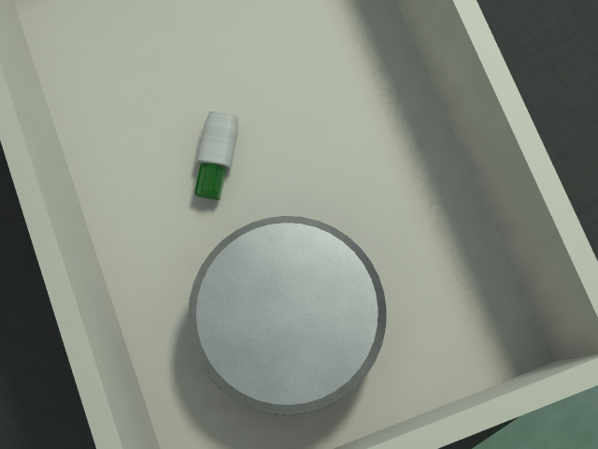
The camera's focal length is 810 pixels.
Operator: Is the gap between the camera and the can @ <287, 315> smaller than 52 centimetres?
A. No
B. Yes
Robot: B. Yes
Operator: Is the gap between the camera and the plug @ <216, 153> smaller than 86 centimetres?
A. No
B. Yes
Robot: B. Yes
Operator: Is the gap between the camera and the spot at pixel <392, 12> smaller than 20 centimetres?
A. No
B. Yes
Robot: A. No
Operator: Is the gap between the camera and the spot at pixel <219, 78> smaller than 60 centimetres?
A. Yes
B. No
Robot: A. Yes
